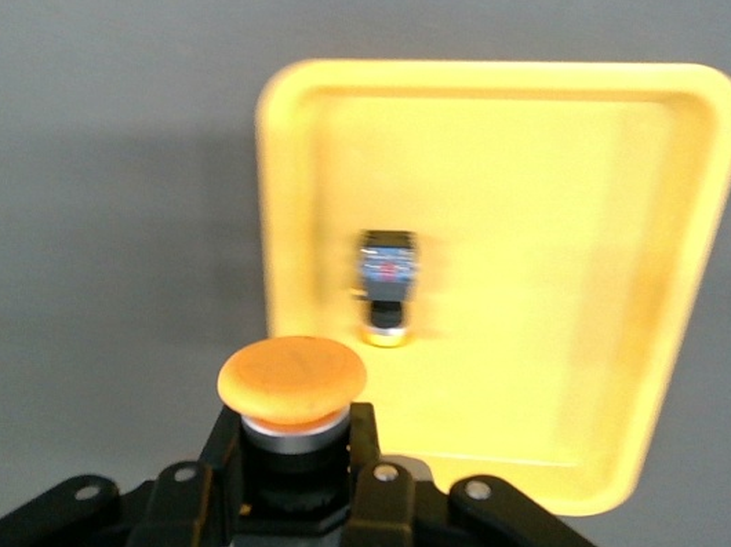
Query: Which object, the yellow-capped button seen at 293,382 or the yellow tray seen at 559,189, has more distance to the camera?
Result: the yellow tray
